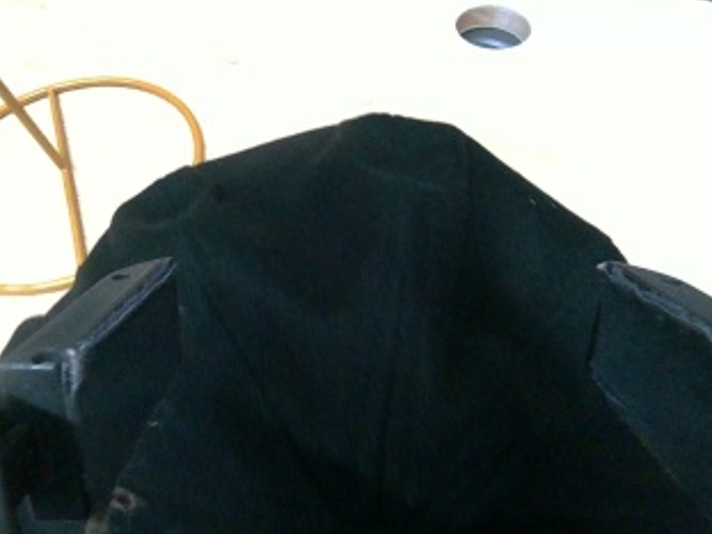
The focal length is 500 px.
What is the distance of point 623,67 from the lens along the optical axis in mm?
321

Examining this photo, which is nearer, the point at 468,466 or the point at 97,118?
the point at 468,466

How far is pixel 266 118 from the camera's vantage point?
304mm

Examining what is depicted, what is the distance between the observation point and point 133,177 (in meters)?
0.281

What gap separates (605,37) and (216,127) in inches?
10.35

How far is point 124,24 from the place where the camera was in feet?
1.167

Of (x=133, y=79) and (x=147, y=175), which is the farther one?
(x=133, y=79)

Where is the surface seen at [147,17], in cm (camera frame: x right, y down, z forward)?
(-15.5, -18.6, 35.9)

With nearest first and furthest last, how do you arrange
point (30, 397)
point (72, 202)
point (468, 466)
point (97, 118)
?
point (30, 397) → point (468, 466) → point (72, 202) → point (97, 118)

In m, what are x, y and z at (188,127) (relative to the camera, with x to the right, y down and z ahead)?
(-0.103, -0.086, 0.301)

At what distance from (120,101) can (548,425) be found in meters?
0.306

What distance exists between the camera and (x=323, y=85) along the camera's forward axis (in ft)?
1.044

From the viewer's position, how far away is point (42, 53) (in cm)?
34.0

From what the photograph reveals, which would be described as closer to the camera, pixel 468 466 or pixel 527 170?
pixel 468 466

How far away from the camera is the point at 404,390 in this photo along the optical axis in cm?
18.8

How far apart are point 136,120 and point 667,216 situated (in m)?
0.309

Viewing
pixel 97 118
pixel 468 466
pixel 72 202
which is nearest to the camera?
pixel 468 466

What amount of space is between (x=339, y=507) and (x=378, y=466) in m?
0.020

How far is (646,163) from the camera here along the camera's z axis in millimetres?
281

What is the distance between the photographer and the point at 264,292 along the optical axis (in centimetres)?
20.3

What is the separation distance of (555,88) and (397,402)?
232mm

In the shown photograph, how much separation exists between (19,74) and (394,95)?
0.259 m

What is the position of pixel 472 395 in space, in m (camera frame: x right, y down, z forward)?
(0.044, 0.048, 0.190)
